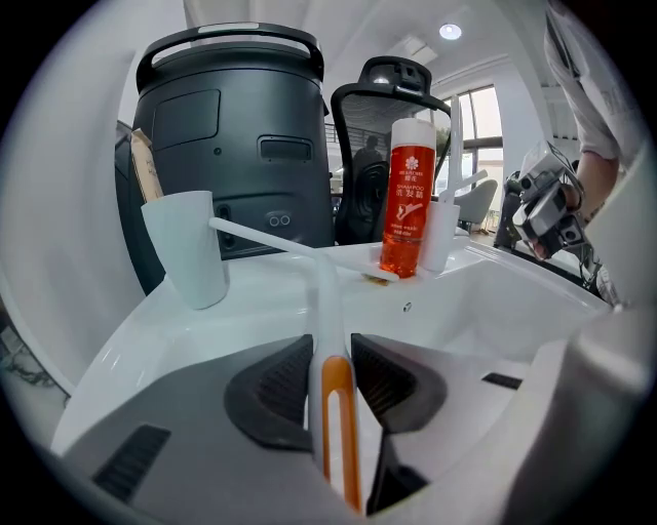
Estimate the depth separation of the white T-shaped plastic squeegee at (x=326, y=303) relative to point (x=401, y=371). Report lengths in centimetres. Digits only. 5.8
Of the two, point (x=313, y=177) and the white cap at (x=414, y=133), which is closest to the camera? white cap at (x=414, y=133)
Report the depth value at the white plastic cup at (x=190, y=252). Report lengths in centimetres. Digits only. 12.0
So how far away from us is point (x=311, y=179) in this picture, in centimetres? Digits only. 34.1
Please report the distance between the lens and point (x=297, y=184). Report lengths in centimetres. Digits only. 32.5
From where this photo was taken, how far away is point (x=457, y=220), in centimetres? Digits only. 20.7
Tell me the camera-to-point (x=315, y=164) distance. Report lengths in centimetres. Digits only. 33.7
